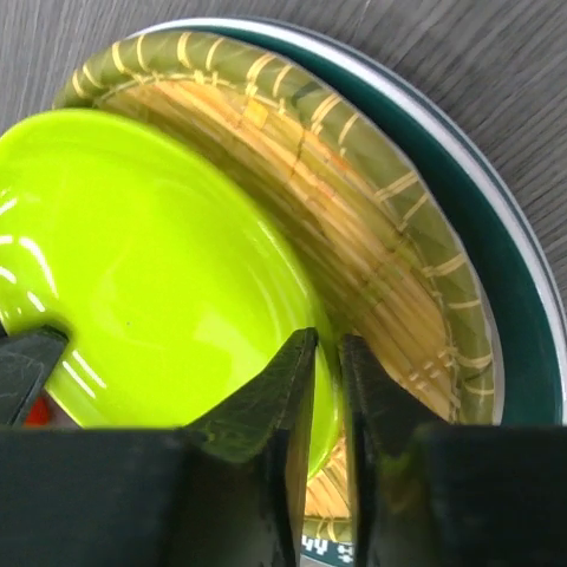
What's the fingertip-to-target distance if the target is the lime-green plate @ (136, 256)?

7.4 cm.

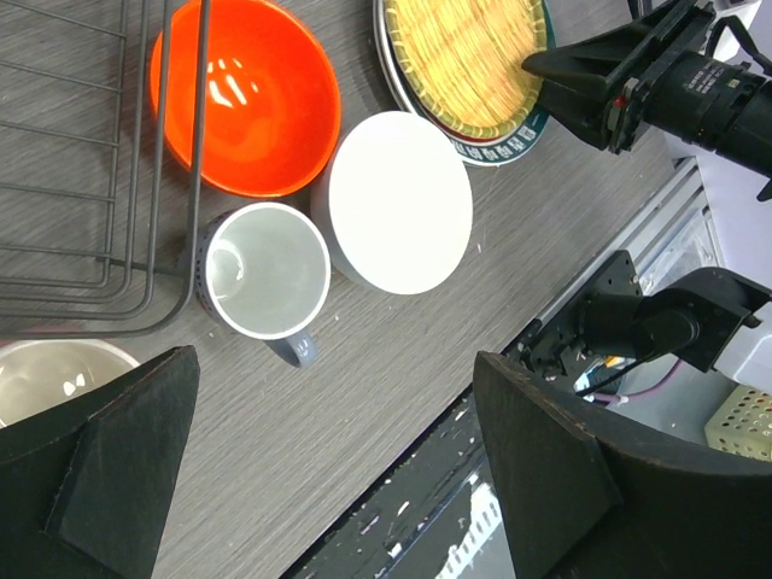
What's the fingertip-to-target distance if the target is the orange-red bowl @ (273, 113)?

22.0 cm.

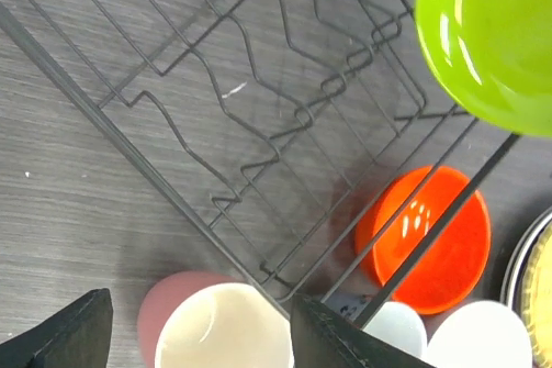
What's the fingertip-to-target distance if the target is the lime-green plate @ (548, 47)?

24.1 cm.

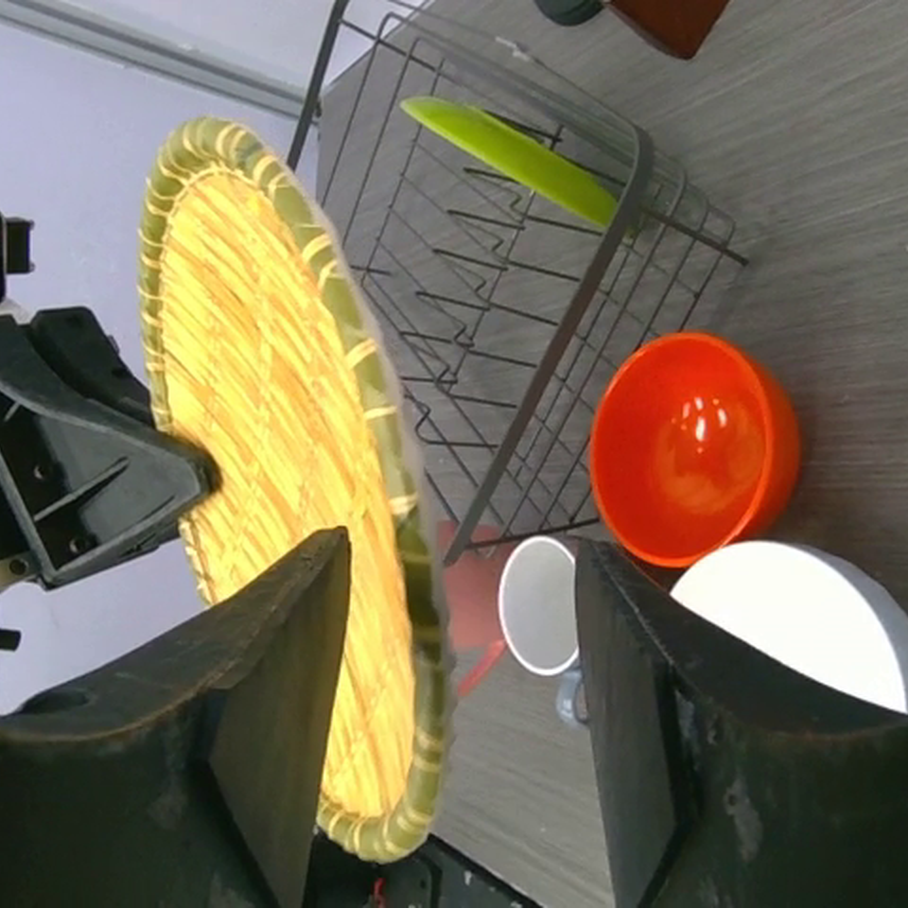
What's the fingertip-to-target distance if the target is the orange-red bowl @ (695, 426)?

29.2 cm.

